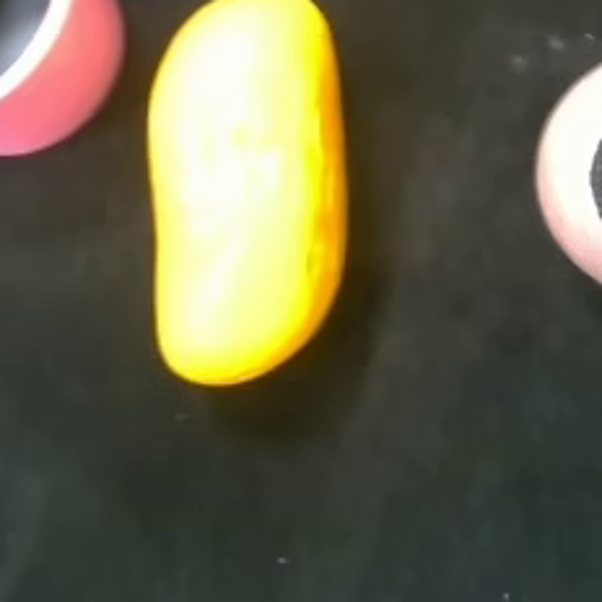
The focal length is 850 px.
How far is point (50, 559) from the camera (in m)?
0.262
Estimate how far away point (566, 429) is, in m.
0.234
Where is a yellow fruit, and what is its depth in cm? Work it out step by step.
Location: (245, 94)
Endpoints: (153, 188), (342, 179)
Span in pixels = √((342 - 153)² + (188 - 179)²) = 189 px
Real span ≈ 5.5 cm
Depth = focal length × real span / span in pixels = 850 × 5.5 / 189 = 24.7 cm
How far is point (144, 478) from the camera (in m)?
0.261
